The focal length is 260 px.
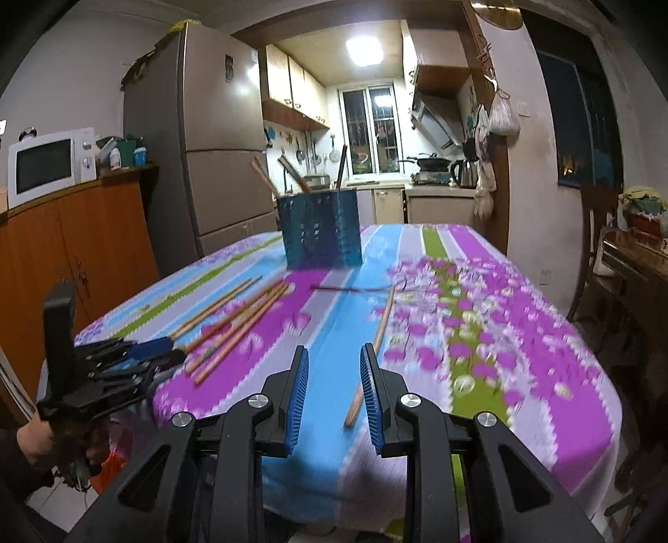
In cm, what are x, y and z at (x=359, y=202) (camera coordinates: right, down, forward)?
(32.0, -98.0, 295.5)

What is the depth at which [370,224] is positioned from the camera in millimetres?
3034

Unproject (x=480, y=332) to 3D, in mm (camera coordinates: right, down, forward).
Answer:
(149, 48, 226)

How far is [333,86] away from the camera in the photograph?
2791 millimetres

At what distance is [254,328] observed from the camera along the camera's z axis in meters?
0.29

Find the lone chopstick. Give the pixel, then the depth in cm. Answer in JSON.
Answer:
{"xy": [384, 321], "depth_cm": 27.4}

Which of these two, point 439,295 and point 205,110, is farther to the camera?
point 205,110

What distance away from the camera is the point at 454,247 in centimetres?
50.9

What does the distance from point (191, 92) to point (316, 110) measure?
221.9cm

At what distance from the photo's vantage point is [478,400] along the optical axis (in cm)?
15.2

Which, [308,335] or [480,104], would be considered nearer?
[308,335]

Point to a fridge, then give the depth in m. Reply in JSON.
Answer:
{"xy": [217, 141], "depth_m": 0.897}

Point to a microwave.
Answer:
(45, 165)

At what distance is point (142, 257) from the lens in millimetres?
856

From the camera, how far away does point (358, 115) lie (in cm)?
297.4

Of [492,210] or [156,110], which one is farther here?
[492,210]

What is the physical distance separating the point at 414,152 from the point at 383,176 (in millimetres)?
556

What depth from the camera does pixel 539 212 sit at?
1.05m

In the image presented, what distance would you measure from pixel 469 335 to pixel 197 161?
3.419 feet

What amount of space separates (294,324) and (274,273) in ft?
0.68
